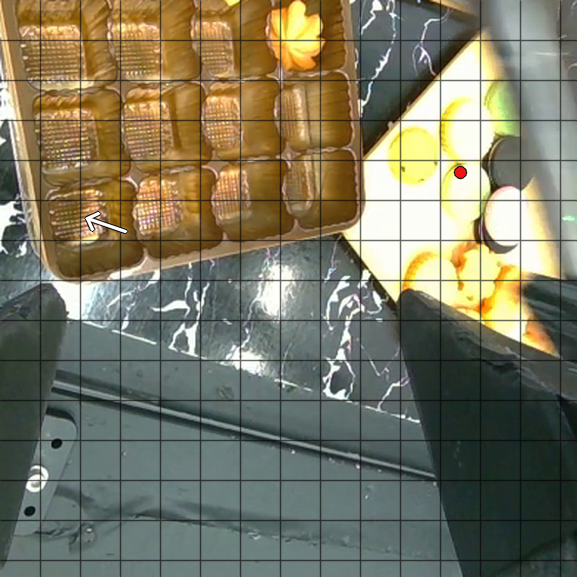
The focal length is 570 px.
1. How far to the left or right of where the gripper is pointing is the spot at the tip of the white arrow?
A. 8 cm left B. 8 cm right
A.
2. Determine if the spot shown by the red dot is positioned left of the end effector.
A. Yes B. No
B.
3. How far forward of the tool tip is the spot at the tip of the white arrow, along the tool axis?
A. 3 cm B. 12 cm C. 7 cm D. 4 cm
B.
